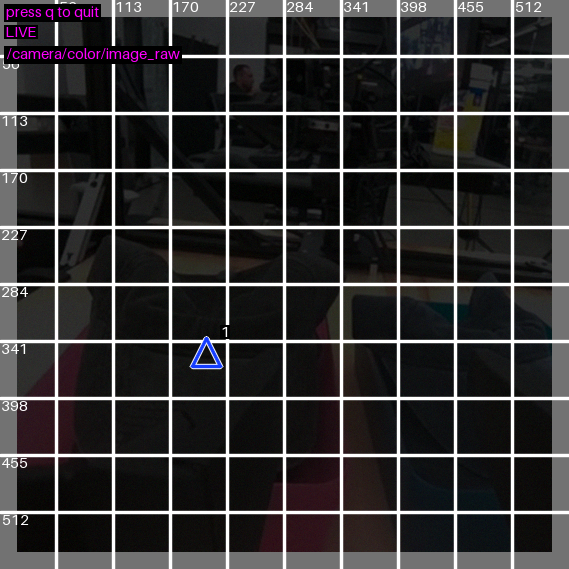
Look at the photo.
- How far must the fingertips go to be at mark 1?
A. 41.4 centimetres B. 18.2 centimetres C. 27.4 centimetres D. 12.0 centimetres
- B.
